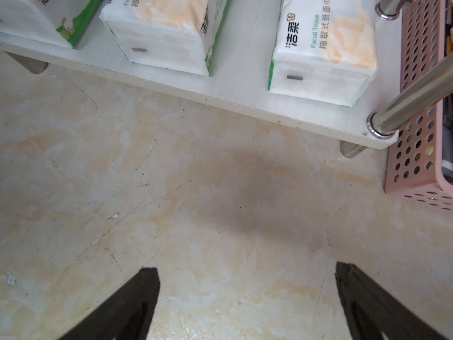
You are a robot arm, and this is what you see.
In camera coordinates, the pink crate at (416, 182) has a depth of 20.2 centimeters.
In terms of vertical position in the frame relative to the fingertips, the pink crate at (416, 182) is further up.
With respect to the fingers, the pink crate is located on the right.
